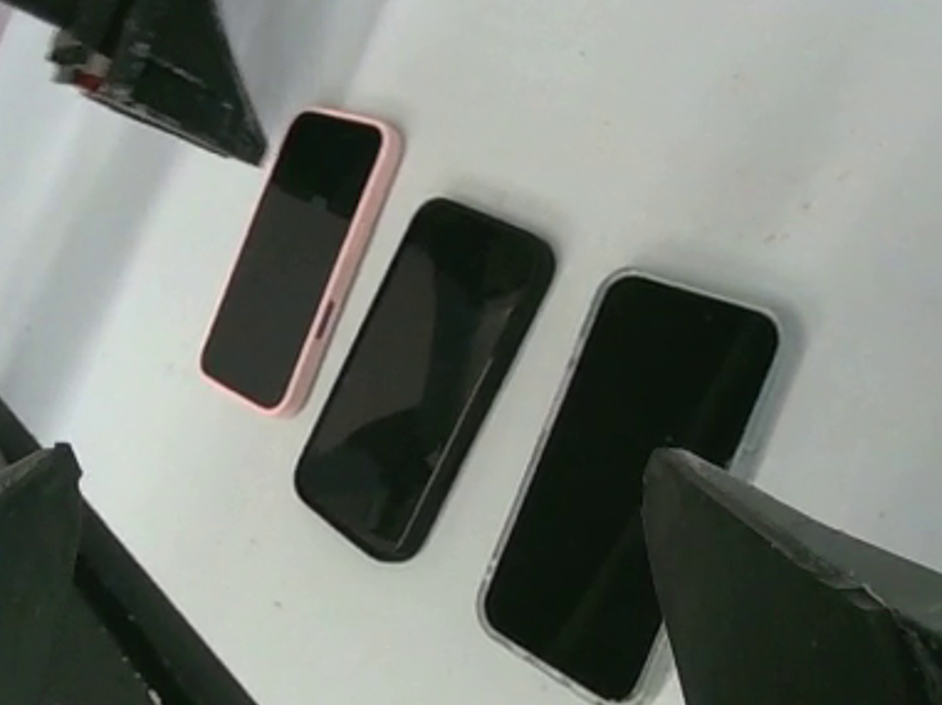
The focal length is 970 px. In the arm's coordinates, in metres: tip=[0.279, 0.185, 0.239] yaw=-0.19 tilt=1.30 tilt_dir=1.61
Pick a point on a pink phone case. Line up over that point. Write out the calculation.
Pink phone case: at (327, 312)
Going straight down, the gripper lands at: (791, 580)
Gap right in the picture ≈ -0.193 m
Gap up in the picture ≈ 0.138 m
Picture right, in the arm's axes = (cos(yaw), sin(yaw)) = (cos(-0.19), sin(-0.19)) = (0.982, -0.189)
Picture up, in the arm's axes = (-sin(yaw), cos(yaw)) = (0.189, 0.982)
Move = gap right * picture right + gap up * picture up = -0.193 * (0.982, -0.189) + 0.138 * (0.189, 0.982) = (-0.163, 0.172) m
Goal = tip + move = (0.279, 0.185) + (-0.163, 0.172) = (0.116, 0.357) m
Length of the move = sqrt((-0.163)^2 + 0.172^2) = 0.237 m
Already lined up (within 0.02 m)? 0.237 >= 0.02, so no
